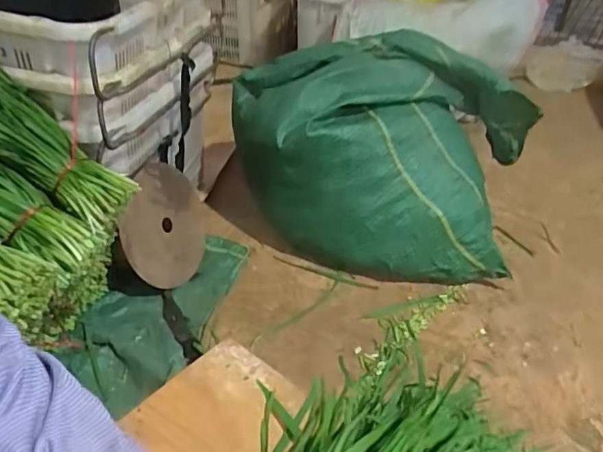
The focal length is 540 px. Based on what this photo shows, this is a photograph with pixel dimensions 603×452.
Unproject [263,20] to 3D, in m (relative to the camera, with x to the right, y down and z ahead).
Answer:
(-0.131, -0.710, 1.865)

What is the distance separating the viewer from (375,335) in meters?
1.045

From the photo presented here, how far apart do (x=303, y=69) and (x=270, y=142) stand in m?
0.181

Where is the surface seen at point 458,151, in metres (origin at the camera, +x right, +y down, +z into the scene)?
(0.319, -0.151, 1.097)

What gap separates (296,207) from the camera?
1.117 metres

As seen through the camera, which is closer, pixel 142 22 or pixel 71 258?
pixel 71 258

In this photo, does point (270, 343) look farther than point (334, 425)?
Yes

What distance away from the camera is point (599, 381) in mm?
993

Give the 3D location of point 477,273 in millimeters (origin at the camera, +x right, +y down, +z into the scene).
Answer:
(372, 101, 1144)

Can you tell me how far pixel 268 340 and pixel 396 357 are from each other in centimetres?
23.8

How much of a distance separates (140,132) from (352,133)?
0.397m

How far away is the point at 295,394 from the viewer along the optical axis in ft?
1.859

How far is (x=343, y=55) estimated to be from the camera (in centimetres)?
112.1

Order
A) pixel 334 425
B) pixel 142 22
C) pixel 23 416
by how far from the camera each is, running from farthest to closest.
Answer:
pixel 142 22 > pixel 334 425 > pixel 23 416

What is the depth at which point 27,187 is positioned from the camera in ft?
2.459

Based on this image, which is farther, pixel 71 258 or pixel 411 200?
pixel 411 200

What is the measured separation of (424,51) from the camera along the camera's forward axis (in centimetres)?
117.1

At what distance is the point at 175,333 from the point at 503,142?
83.3 centimetres

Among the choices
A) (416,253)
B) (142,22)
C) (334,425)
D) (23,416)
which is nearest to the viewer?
(23,416)

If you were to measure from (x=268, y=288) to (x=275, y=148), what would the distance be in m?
0.287

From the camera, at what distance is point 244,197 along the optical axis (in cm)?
148.5

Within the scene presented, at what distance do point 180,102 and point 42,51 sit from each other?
265 mm

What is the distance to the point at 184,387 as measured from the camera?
56.7cm
